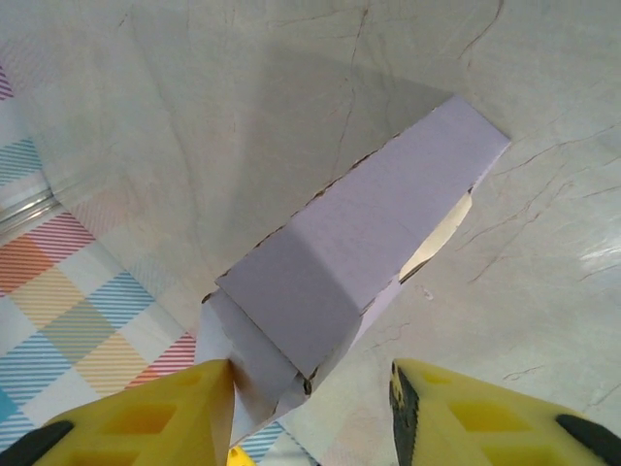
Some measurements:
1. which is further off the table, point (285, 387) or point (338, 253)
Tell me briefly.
The one that's higher is point (285, 387).
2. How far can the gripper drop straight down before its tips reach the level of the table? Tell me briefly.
The fingertips are 125 millimetres off the table.
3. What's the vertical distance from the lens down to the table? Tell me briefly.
The lens's height over the table is 159 millimetres.
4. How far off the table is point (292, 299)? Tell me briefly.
Relative to the table, the height of point (292, 299) is 119 millimetres.
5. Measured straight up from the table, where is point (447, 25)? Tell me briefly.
Measured up from the table, point (447, 25) is at 0 millimetres.
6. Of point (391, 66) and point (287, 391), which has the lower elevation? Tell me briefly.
Of point (391, 66) and point (287, 391), point (391, 66) is lower.
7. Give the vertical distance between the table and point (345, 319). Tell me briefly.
Measured up from the table, point (345, 319) is at 113 millimetres.
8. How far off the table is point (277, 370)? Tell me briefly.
Measured up from the table, point (277, 370) is at 132 millimetres.
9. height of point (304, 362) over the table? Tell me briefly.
Relative to the table, the height of point (304, 362) is 128 millimetres.
